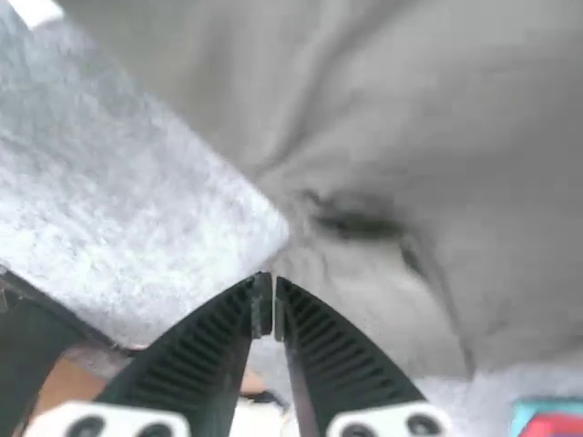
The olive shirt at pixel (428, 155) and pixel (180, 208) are 10.6 cm apart.
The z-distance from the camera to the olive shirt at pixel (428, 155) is 15.4 cm.
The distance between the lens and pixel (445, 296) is 20.0 cm.
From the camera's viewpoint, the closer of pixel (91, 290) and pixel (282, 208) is pixel (282, 208).
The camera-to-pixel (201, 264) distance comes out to 20.2 cm.
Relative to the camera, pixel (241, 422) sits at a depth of 29.2 cm.
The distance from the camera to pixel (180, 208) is 18.0 cm.
